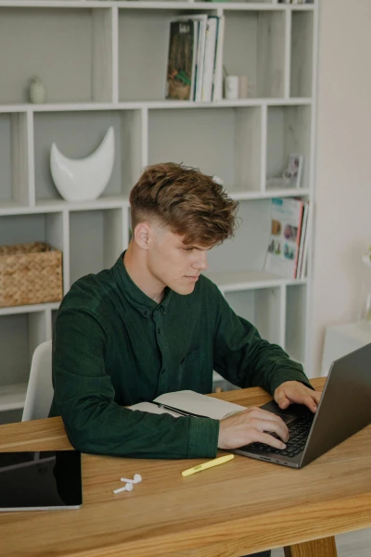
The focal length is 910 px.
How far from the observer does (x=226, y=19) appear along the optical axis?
364 centimetres

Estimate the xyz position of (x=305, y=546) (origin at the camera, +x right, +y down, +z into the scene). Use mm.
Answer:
(276, 615, 2121)

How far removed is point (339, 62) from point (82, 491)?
249 centimetres

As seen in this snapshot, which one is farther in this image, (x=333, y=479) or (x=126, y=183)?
(x=126, y=183)

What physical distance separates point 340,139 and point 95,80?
3.34 feet

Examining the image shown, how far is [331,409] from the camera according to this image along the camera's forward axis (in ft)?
5.49

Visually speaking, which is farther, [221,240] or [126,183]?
[126,183]

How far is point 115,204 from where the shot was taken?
3339 mm

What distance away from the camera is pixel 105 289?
2065mm

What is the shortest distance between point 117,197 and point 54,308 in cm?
49

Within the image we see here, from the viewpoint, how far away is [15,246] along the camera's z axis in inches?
134

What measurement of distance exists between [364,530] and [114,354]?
4.69 feet

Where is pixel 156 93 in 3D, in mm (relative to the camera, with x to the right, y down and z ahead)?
(-116, -734, 3584)

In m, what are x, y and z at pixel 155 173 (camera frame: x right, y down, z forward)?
(-0.07, -0.23, 2.02)

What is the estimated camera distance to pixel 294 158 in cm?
373

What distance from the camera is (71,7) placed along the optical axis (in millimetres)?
3352

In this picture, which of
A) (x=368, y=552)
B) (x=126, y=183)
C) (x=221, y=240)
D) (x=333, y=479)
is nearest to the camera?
(x=333, y=479)

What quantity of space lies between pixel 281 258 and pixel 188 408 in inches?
76.7

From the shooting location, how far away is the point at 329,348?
3748 millimetres

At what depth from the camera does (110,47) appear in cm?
323

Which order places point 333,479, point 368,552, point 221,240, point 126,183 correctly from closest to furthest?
point 333,479
point 221,240
point 368,552
point 126,183

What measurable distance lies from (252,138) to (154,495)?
89.7 inches

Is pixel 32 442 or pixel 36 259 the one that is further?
pixel 36 259
